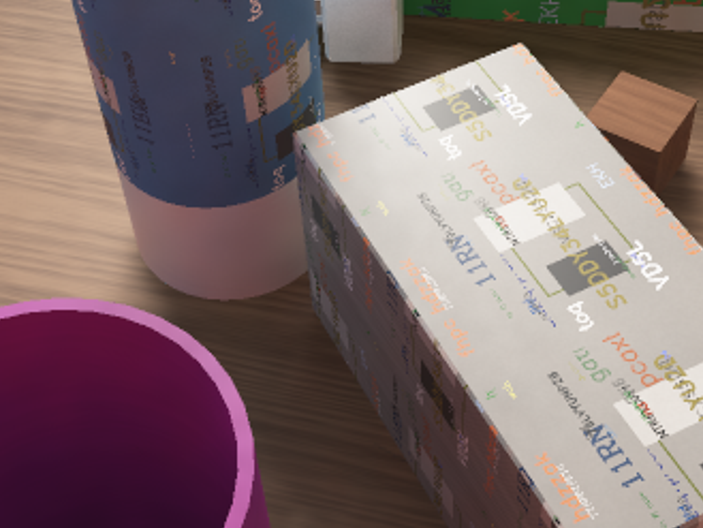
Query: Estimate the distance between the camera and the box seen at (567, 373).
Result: 28.9cm
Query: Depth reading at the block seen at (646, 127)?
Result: 39.9cm
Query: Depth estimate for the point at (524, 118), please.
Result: 33.6cm
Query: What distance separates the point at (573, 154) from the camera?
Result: 32.8cm
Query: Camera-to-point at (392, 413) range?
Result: 35.5cm
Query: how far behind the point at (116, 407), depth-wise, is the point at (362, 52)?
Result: 14.5cm
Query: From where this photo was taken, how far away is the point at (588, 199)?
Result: 31.9cm
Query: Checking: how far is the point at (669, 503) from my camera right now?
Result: 26.9cm
